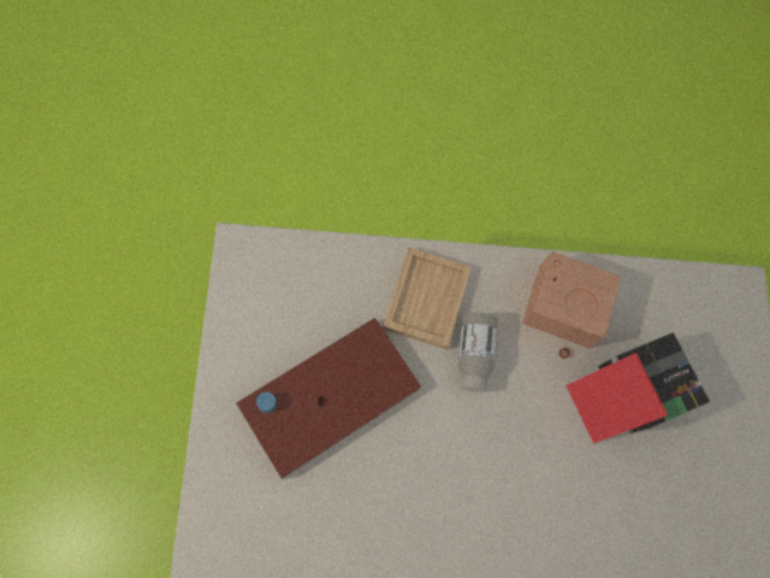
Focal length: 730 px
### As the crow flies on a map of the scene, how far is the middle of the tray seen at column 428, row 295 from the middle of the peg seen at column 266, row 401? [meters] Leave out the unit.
0.235

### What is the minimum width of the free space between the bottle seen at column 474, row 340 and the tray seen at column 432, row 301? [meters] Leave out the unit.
0.007

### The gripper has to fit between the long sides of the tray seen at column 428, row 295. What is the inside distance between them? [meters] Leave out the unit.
0.066

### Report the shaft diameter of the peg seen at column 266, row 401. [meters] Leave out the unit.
0.021

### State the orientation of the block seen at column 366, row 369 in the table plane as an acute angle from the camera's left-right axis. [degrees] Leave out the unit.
33

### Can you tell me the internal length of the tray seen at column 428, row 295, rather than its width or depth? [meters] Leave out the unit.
0.092

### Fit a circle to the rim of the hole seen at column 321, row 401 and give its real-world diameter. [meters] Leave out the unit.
0.012

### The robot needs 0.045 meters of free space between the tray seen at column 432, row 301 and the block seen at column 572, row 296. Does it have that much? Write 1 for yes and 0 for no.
1

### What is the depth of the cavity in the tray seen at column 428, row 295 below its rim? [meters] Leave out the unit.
0.008

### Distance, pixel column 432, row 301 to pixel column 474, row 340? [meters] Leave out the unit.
0.079

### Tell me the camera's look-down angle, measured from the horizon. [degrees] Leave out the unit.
72

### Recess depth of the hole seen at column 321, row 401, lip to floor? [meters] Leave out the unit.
0.009

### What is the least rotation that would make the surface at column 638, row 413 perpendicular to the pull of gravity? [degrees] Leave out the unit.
52

